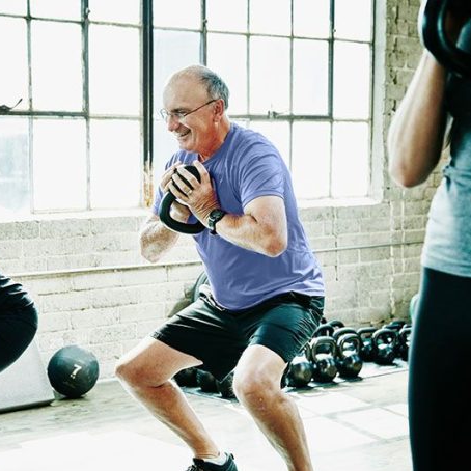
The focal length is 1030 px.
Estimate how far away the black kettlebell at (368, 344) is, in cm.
625.0
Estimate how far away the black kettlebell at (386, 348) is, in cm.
625.8
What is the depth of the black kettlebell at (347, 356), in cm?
585.9
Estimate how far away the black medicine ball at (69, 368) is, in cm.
531.6
